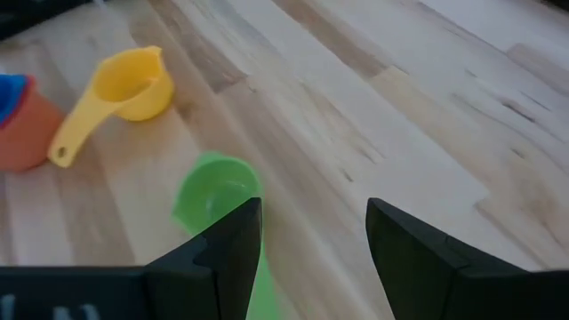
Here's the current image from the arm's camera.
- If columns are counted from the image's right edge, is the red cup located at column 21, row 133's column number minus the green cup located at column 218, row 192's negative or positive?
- positive
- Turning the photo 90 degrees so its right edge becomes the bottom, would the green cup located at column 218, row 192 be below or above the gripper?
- above
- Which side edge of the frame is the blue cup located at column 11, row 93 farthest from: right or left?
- right
